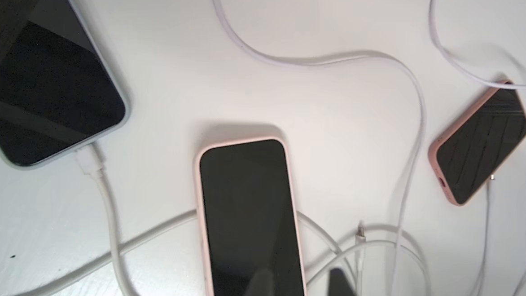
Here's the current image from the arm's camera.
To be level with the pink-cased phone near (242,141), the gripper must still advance 135 mm.
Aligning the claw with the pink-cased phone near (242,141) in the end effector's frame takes 47 mm left and 40 mm down.
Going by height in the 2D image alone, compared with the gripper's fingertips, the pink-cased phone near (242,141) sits higher.
